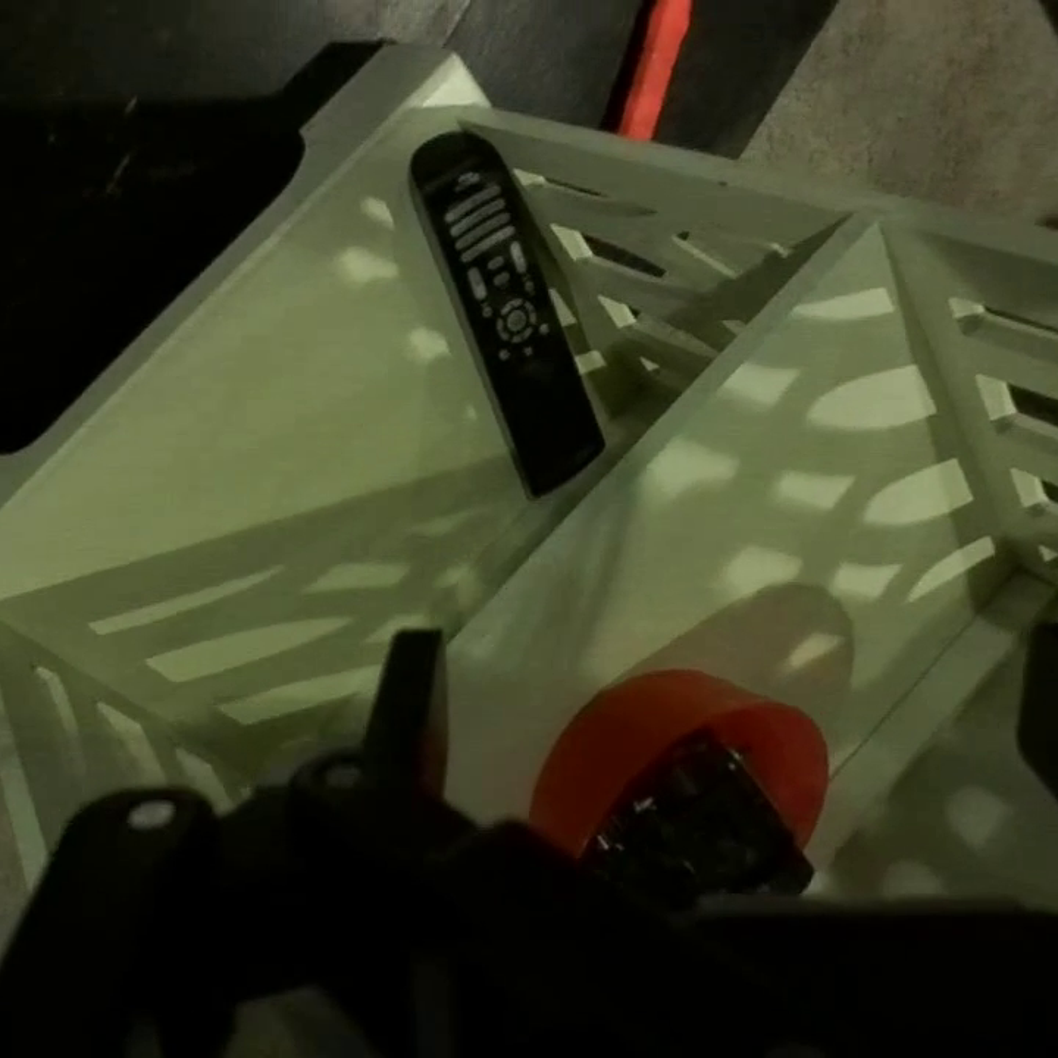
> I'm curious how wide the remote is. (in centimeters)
roughly 5.5 centimeters
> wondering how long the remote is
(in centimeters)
roughly 22.8 centimeters
